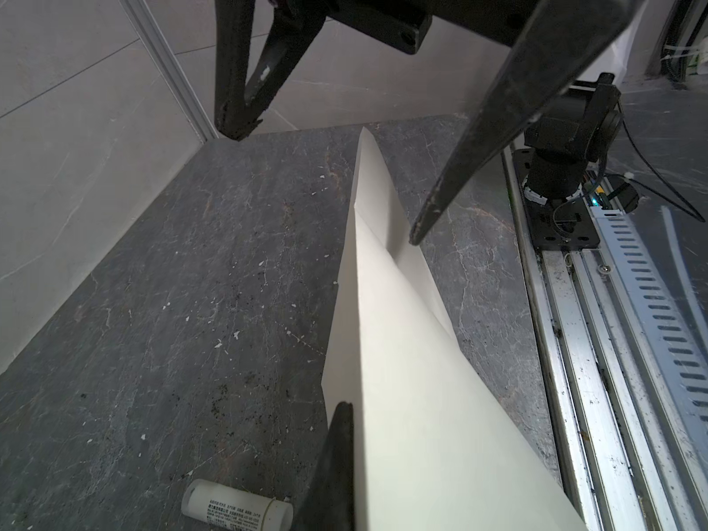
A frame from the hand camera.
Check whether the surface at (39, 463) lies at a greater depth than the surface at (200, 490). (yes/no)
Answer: Yes
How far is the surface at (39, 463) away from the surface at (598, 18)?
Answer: 55.7 centimetres
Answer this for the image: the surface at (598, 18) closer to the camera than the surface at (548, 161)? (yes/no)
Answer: Yes
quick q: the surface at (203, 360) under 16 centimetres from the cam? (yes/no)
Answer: No
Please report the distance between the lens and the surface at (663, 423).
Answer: 25.1 centimetres
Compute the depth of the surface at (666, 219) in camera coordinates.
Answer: 35.9 centimetres
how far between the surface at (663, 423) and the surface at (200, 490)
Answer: 39.8 centimetres
